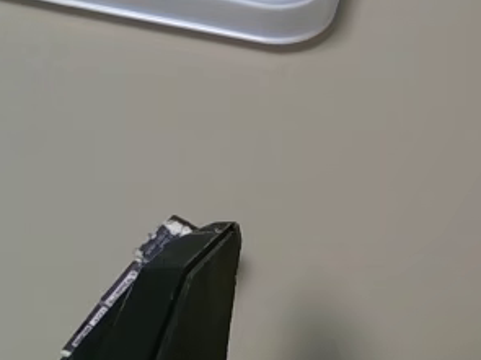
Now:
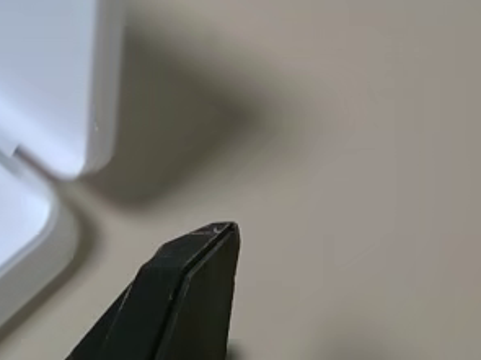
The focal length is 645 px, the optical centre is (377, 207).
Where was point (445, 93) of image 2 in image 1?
[475, 10]
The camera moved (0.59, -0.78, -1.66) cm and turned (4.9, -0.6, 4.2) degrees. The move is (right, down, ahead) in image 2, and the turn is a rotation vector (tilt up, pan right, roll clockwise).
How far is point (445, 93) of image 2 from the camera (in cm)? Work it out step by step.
Same point in image 1: (475, 10)
Lens distortion: small
With the camera's turn undone = (475, 10) rotated by (-4.9, 0.6, -4.2) degrees = (467, 62)
Parallax in y = 62 - 93 = -31 px
Pixels from centre = 62 - 207 = -145 px
Depth = (focal length * move down - pixels from centre * move ahead) / parallax = (645 * (-0.78) - (-145) * (-1.66)) / (-31) = (-503.1 - 240.7) / (-31) = -743.8 / (-31) = 24.0 cm
